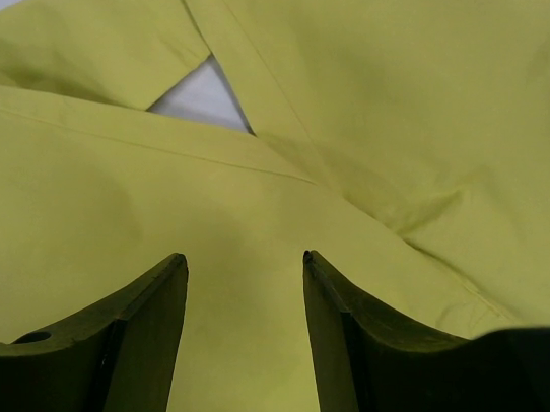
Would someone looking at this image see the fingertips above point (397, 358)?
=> yes
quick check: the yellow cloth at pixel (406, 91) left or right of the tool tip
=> right
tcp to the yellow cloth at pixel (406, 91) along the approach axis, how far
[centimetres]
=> 12.2
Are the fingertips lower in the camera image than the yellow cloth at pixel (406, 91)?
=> yes
